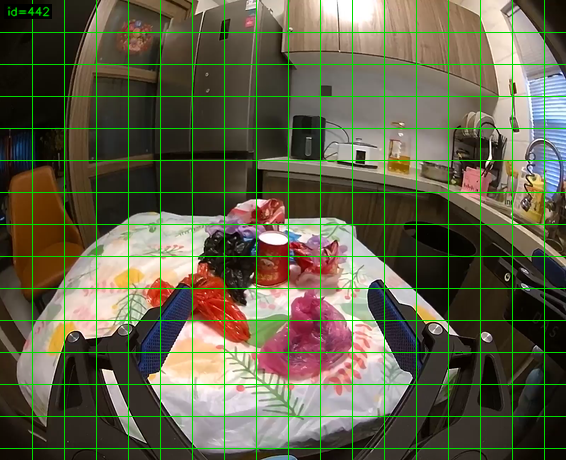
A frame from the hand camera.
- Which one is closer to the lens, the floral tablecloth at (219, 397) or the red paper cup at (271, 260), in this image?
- The floral tablecloth
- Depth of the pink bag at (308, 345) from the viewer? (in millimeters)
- Approximately 234 millimeters
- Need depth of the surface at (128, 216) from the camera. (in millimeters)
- Approximately 1157 millimeters
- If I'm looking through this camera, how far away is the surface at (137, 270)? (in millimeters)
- Approximately 351 millimeters
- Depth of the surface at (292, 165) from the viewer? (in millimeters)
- Approximately 1082 millimeters
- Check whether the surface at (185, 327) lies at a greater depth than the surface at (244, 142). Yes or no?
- No
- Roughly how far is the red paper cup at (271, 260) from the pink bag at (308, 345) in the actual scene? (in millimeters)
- Approximately 156 millimeters
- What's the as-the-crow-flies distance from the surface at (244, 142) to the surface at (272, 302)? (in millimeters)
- Approximately 858 millimeters
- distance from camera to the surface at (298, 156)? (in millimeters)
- Approximately 1348 millimeters
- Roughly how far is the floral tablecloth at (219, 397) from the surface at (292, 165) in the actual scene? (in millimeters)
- Approximately 1043 millimeters
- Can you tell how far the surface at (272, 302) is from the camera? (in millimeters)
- Approximately 333 millimeters
